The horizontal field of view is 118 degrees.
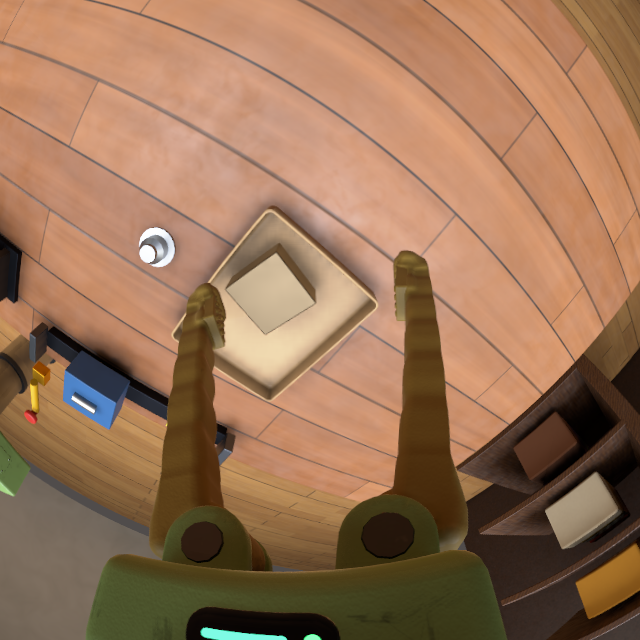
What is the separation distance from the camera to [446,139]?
0.901 feet

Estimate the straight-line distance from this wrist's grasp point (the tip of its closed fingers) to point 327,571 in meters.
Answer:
0.150

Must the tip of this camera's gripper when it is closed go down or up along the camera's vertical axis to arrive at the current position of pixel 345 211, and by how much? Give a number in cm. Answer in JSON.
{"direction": "up", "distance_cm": 9.6}

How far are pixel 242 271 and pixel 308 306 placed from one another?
8.1 cm

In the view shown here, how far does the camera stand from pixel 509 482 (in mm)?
1454

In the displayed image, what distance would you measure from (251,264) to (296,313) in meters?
0.071

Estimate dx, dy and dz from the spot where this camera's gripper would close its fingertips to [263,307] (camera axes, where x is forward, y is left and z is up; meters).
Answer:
(0.151, 0.052, -0.006)

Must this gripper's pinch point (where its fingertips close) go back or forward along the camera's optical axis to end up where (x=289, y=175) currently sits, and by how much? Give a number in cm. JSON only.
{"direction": "forward", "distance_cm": 12.2}

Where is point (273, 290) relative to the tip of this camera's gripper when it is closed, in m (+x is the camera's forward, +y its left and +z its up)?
(0.142, 0.040, 0.011)

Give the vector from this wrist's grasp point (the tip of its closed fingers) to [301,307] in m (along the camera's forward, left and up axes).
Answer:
(0.153, 0.012, -0.006)

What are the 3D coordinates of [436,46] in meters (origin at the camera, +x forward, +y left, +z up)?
(0.220, -0.123, 0.289)

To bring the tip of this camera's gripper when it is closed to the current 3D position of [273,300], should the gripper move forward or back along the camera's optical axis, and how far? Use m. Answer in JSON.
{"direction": "forward", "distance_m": 0.148}

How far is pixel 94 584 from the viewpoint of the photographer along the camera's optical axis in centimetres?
180.2

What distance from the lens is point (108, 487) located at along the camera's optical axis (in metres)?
2.104

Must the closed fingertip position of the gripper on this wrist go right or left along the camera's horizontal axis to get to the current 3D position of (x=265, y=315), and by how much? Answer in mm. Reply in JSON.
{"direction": "left", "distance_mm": 51}

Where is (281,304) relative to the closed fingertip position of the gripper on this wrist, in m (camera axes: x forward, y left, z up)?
(0.150, 0.033, -0.003)

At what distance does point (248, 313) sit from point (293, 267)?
0.069m

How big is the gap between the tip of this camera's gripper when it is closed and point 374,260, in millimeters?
191

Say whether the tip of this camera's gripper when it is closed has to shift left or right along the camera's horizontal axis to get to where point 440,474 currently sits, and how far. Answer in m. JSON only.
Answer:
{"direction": "right", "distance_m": 0.032}

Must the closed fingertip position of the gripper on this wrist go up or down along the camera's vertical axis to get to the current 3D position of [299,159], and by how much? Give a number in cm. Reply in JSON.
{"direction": "up", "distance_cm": 14.4}
